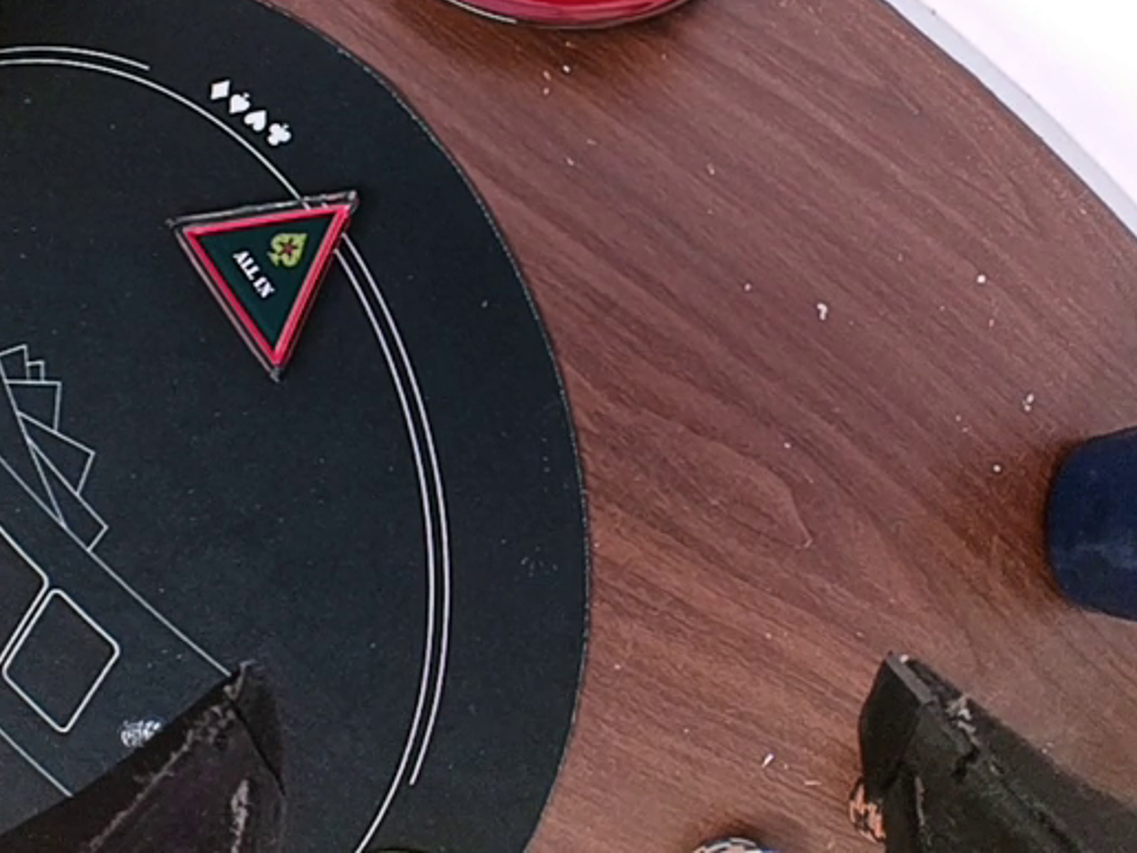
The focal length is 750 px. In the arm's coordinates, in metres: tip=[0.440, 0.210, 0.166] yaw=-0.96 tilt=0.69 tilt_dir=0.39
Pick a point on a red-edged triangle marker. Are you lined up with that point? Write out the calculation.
Red-edged triangle marker: pixel (261, 258)
Spot straight below the gripper: (501, 600)
Error right in the image ≈ -0.085 m
Error up in the image ≈ 0.113 m
Image right, in the arm's axes = (cos(yaw), sin(yaw)) = (cos(-0.96), sin(-0.96)) = (0.574, -0.819)
Image up, in the arm's axes = (-sin(yaw), cos(yaw)) = (0.819, 0.574)
Move = error right · image right + error up · image up = -0.085 · (0.574, -0.819) + 0.113 · (0.819, 0.574) = (0.044, 0.134) m
Goal = tip + move = (0.440, 0.210) + (0.044, 0.134) = (0.484, 0.344) m
Length of the move = √(0.044² + 0.134²) = 0.141 m
Lined up (within 0.02 m)? 0.141 ≥ 0.02, so no
